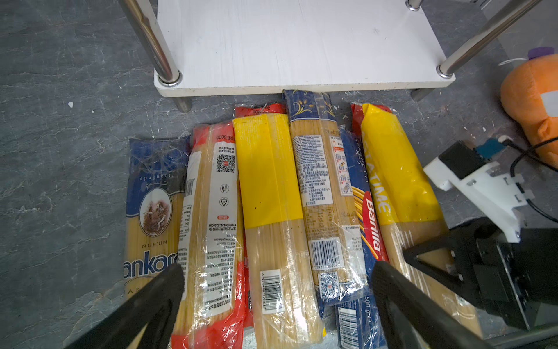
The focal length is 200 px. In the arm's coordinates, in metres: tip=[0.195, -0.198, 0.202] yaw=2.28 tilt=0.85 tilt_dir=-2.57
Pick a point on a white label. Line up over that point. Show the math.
White label: at (314, 184)
Going straight down, the gripper lands at: (258, 261)
Gap right in the picture ≈ 0.067 m
Gap up in the picture ≈ 0.081 m
Picture right, in the arm's axes = (cos(yaw), sin(yaw)) = (cos(2.28), sin(2.28)) = (-0.651, 0.759)
Picture up, in the arm's axes = (-sin(yaw), cos(yaw)) = (-0.759, -0.651)
Move = gap right × picture right + gap up × picture up = 0.067 × (-0.651, 0.759) + 0.081 × (-0.759, -0.651) = (-0.105, -0.002) m
Target = tip + move = (0.195, -0.198) + (-0.105, -0.002) = (0.090, -0.200) m
Distance to move = √((-0.105)² + (-0.002)²) = 0.105 m
Already lined up (within 0.02 m)? 0.105 ≥ 0.02, so no
